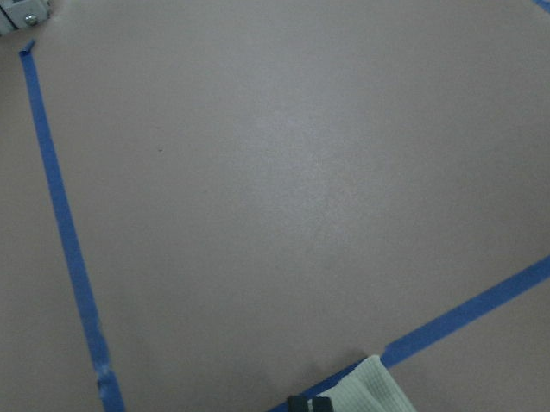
Question: Can you tell me whether the spot at (383, 242) or the spot at (82, 20) is closer to the camera?
Answer: The spot at (383, 242).

Question: Give me the range from the camera to the spot at (226, 301). (in millimeters)
Answer: 225 mm.

Question: depth of the spot at (384, 33)
(in millimeters)
Answer: 320 mm.

Question: The spot at (201, 184) — depth? (in millimeters)
Answer: 265 mm.

Question: What is the distance between the spot at (226, 301) and the spot at (47, 110), measured point to point? (in millimeters)
Answer: 214 mm.

